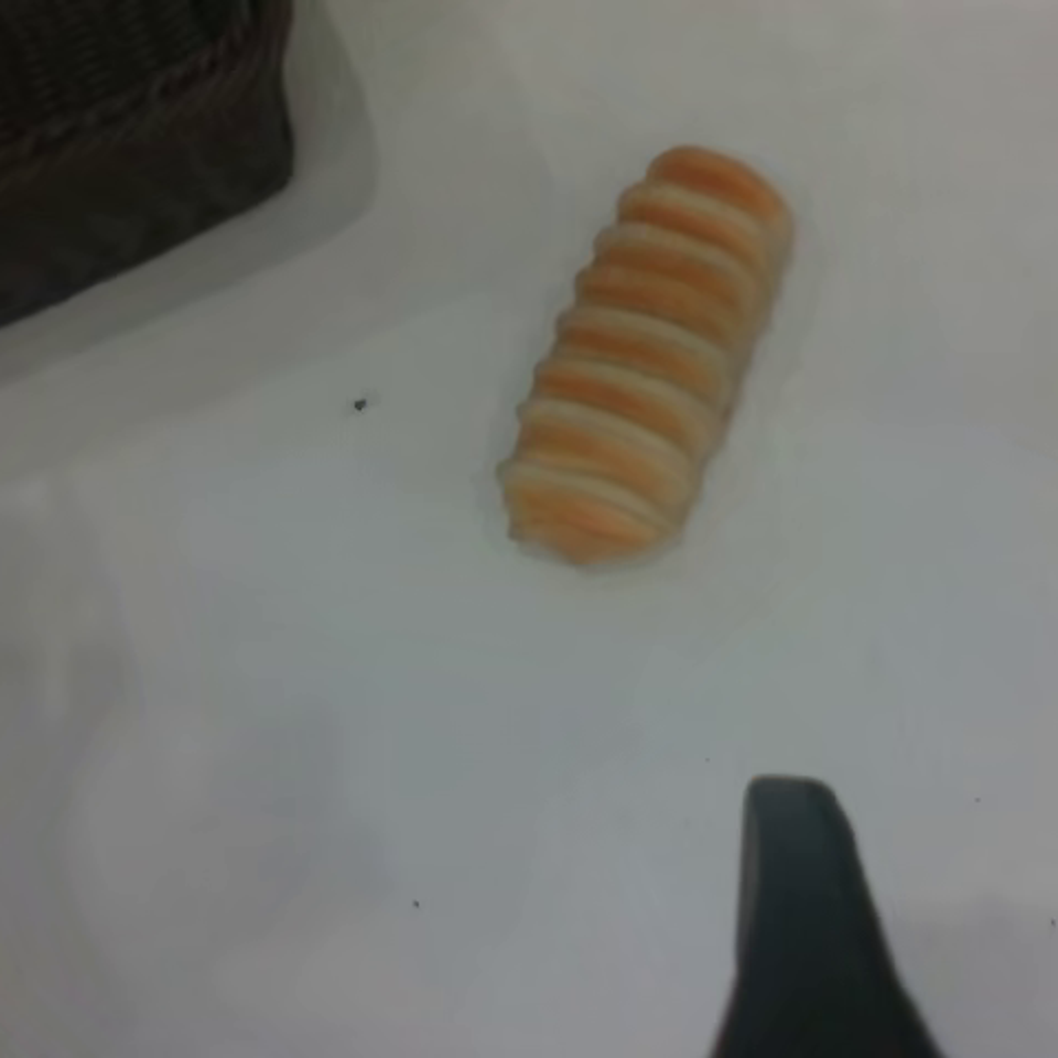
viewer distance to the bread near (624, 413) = 0.423 m
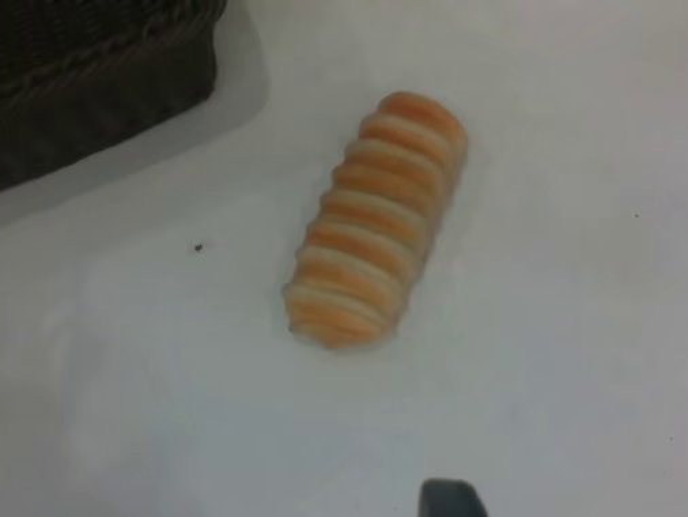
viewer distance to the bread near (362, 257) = 0.422 m
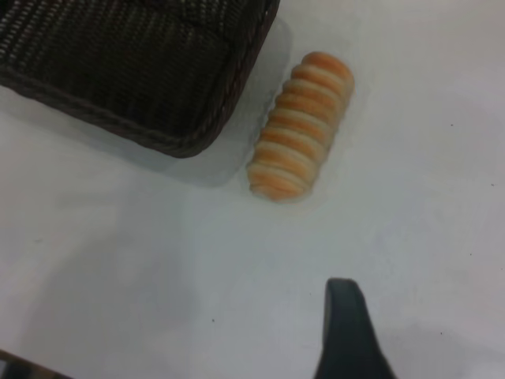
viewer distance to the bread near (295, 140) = 0.422 m
